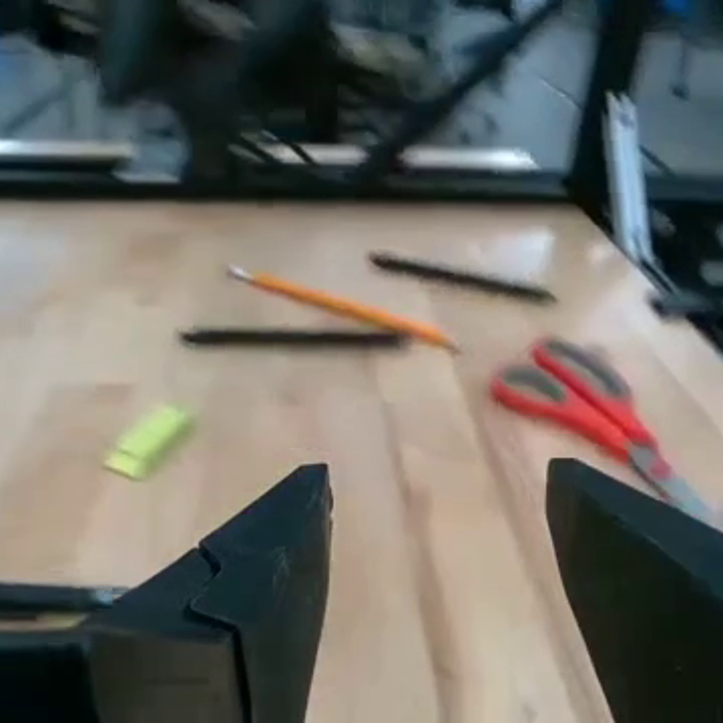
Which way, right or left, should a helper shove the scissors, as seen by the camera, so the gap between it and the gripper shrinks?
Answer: Left
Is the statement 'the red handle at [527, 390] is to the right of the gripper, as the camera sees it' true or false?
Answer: True
